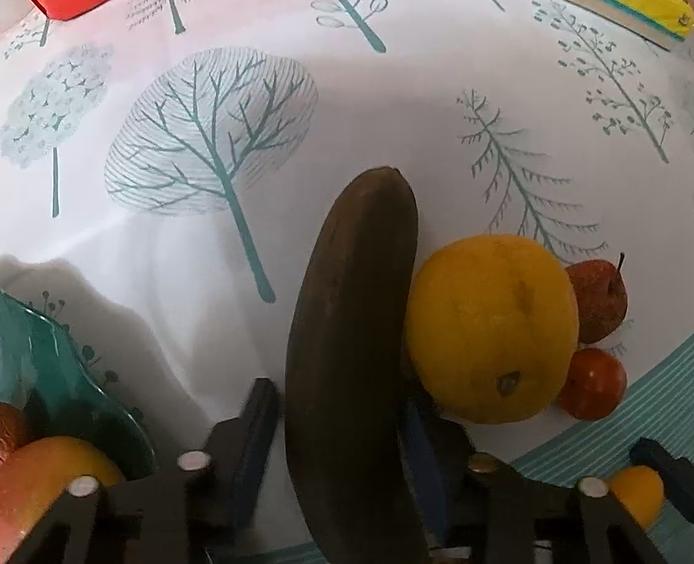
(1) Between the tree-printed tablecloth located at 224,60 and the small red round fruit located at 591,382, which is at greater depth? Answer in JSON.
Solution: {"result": "tree-printed tablecloth"}
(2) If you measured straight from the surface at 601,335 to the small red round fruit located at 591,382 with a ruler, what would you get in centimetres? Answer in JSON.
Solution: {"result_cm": 2}
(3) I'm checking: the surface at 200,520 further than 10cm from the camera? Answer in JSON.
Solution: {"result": false}
